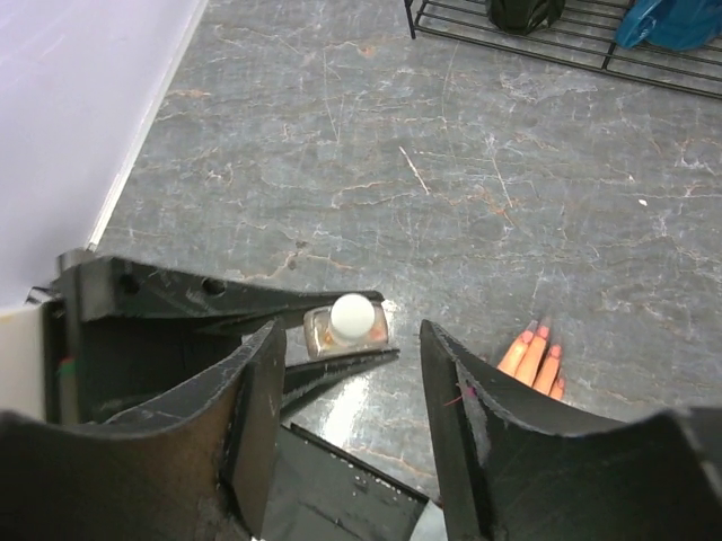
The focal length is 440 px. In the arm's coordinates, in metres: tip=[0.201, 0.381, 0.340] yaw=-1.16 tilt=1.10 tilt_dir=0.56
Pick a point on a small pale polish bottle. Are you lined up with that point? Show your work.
Small pale polish bottle: pixel (346, 327)
Going straight down, the gripper lands at: (378, 338)
Offset right in the image ≈ -0.009 m
Offset up in the image ≈ 0.004 m
Image right, in the arm's axes = (cos(yaw), sin(yaw)) = (cos(-1.16), sin(-1.16)) = (0.399, -0.917)
Image up, in the arm's axes = (-sin(yaw), cos(yaw)) = (0.917, 0.399)
Move = offset right · image right + offset up · image up = -0.009 · (0.399, -0.917) + 0.004 · (0.917, 0.399) = (0.000, 0.010) m
Goal = tip + move = (0.201, 0.381) + (0.000, 0.010) = (0.201, 0.391) m
Length of the move = √(0.000² + 0.010²) = 0.010 m
Lined up (within 0.02 m)? 0.010 < 0.02, so yes
